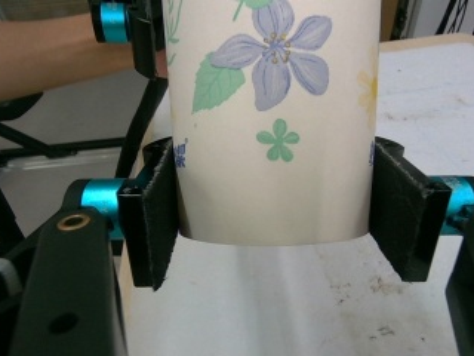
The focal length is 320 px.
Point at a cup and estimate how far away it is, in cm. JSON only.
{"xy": [273, 58], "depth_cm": 7.4}
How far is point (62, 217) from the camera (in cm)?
7.2
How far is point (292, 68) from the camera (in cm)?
7.4
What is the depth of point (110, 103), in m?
1.922
